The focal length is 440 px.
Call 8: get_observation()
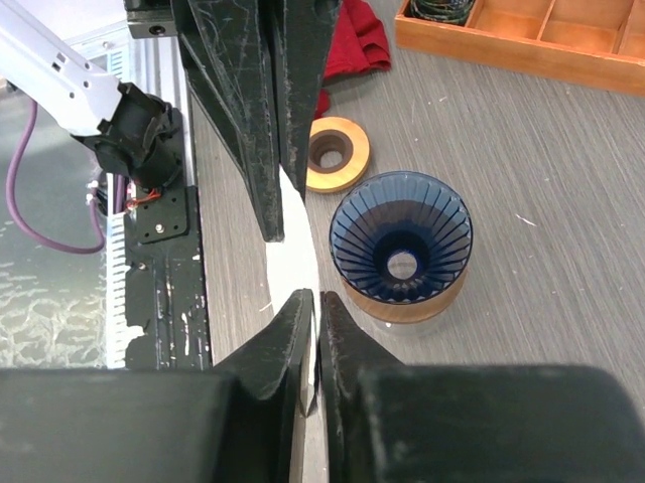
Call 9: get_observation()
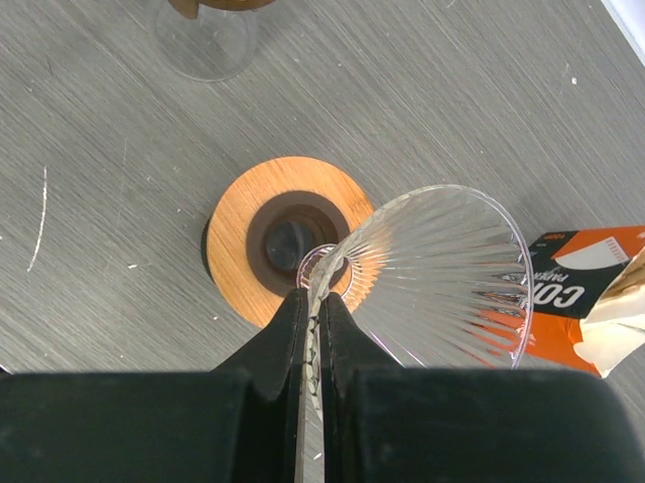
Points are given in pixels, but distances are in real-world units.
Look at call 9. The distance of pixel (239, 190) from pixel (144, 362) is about 196mm.
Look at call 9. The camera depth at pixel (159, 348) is 353mm.
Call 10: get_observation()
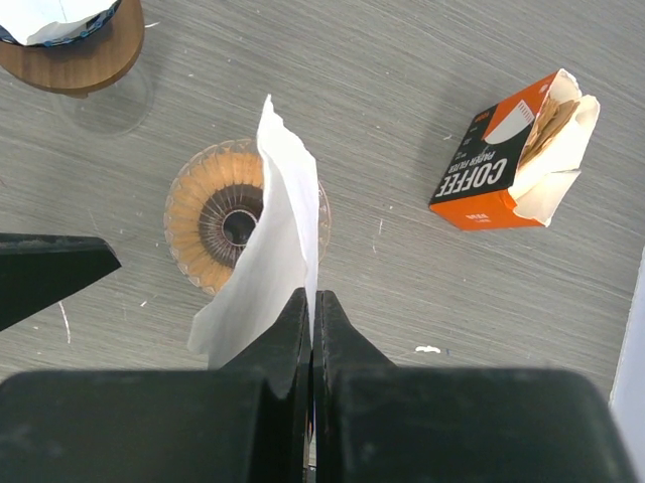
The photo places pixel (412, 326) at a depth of 492mm.
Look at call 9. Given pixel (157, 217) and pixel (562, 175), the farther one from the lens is pixel (562, 175).
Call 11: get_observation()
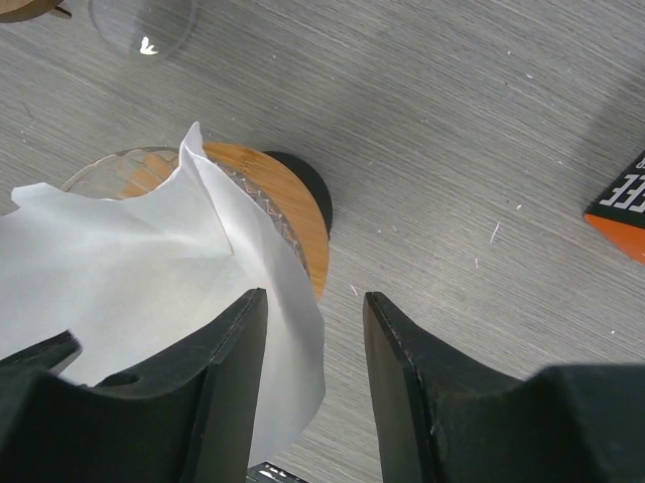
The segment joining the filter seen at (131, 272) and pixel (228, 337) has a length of 54mm.
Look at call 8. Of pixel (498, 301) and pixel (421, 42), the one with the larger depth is pixel (421, 42).
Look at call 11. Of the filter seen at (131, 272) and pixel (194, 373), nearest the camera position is pixel (194, 373).
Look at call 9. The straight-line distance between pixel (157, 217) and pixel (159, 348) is 107mm.
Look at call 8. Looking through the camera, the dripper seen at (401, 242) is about 355mm away.
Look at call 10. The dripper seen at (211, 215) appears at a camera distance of 298mm.
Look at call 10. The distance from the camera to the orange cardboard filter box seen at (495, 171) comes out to 406mm.
